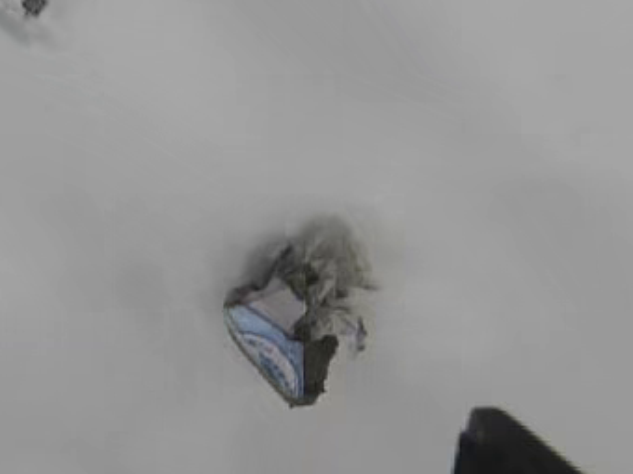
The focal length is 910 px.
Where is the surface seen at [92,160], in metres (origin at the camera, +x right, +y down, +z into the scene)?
(-0.060, -0.021, 0.241)

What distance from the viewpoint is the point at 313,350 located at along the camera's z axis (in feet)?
0.77

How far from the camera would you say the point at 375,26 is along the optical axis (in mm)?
236

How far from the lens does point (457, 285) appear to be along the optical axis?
0.26 m

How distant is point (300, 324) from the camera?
0.760ft

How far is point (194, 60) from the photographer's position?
236mm

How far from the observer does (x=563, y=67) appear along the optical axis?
24.1 centimetres

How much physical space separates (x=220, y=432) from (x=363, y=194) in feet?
0.27

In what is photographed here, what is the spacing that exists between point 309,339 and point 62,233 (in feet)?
0.24

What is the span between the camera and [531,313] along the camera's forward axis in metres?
0.26

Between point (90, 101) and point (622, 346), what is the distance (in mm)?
160

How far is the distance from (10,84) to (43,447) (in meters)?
0.11

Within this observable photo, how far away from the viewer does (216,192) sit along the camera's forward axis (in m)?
0.24

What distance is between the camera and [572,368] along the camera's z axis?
0.26 metres

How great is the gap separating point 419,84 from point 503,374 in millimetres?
85

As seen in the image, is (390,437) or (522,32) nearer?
(522,32)

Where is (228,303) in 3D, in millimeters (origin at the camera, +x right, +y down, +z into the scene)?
(-22, 17, 231)

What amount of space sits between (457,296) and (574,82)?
6.3 centimetres

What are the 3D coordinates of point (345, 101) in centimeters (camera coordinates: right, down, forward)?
(0.7, -3.5, 24.0)

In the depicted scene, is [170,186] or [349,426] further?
[349,426]
